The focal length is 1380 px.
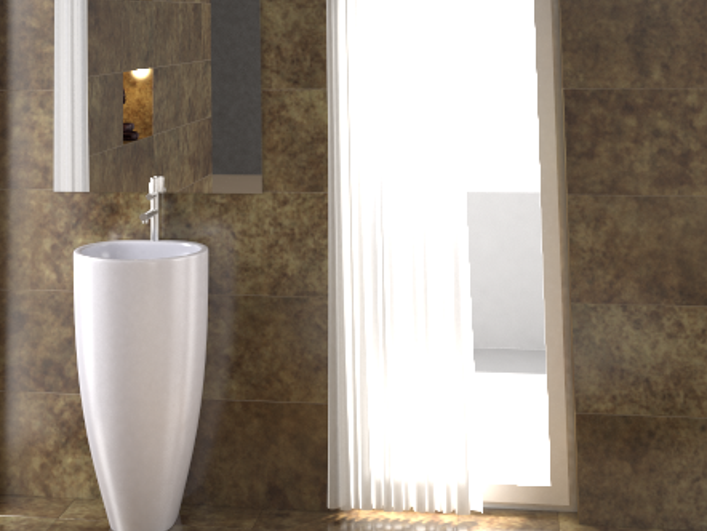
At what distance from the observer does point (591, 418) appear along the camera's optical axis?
197 inches

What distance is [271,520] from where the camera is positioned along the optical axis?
507 centimetres

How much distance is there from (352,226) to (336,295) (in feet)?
0.78

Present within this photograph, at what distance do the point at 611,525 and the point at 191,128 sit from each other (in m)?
1.91

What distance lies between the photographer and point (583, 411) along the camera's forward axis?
500cm

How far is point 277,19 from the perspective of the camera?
193 inches

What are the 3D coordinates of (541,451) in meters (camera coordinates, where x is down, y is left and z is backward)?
(0.69, -0.73, -5.92)

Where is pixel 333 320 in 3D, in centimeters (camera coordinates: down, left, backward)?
(18, 7, -500)

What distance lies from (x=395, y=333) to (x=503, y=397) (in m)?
1.82

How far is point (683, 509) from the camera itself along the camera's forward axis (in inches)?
197

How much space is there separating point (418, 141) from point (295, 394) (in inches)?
38.4

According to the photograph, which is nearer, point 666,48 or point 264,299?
point 666,48

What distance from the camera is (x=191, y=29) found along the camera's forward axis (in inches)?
194

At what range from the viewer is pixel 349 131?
490cm

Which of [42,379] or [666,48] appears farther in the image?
[42,379]

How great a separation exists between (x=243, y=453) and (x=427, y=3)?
1.69 m

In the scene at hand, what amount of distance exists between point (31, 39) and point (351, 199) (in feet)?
4.28

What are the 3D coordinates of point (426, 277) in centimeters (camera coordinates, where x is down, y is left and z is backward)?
(3, -25, -494)

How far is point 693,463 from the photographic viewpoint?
4.98 metres

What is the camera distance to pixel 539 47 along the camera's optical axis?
193 inches
